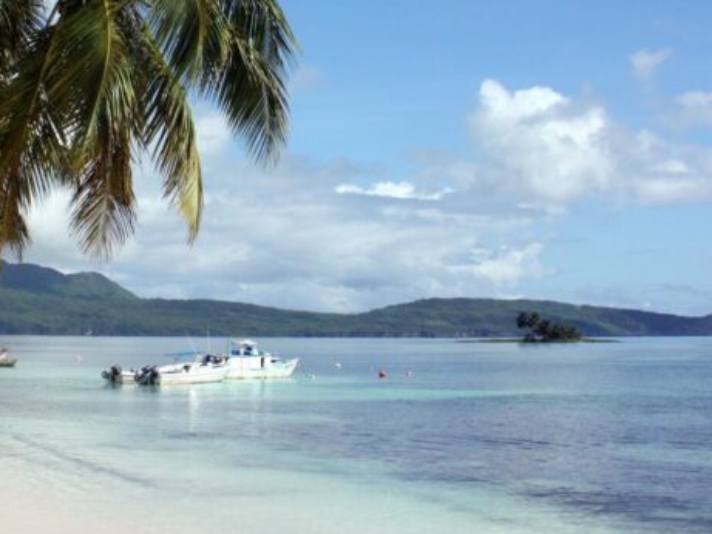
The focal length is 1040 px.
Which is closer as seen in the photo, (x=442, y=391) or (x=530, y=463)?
(x=530, y=463)

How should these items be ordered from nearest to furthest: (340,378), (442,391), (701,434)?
(701,434)
(442,391)
(340,378)

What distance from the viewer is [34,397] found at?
38997 millimetres

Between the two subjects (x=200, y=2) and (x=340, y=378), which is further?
(x=340, y=378)

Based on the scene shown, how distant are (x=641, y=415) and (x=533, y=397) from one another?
30.6 ft

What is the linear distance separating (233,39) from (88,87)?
203 centimetres

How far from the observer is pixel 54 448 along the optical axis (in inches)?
852

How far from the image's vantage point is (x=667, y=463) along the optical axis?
23.5m

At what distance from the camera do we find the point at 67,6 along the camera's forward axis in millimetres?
9361

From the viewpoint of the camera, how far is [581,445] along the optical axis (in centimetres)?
2672

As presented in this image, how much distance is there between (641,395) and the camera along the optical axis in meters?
48.6

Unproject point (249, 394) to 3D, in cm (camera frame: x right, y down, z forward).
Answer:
(-460, 547, 4431)

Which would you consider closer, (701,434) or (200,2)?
(200,2)

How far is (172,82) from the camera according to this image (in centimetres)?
907

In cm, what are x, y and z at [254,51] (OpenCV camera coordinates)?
(-98, -206, 988)

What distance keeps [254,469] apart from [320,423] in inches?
440

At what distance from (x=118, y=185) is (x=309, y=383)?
46853 mm

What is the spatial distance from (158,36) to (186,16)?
0.29 metres

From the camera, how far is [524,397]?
151 ft

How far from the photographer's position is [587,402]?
43.6m

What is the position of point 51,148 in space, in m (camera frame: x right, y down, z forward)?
(-2.80, -1.09, 9.33)

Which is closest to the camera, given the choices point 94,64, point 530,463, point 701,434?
point 94,64

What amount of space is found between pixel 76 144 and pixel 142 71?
1.45 metres
